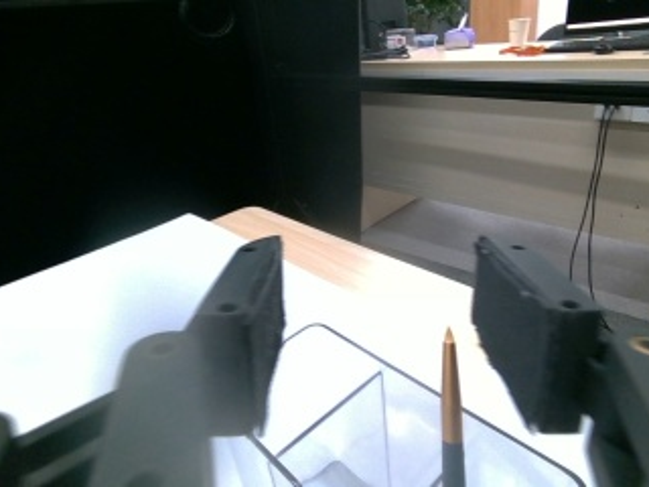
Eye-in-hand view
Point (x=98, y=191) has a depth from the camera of 130 cm.
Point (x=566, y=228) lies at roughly 135 cm from the camera.
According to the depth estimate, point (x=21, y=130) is 113 cm from the camera.
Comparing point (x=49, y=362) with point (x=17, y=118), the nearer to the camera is point (x=49, y=362).
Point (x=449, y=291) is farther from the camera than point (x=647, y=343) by 36 cm.
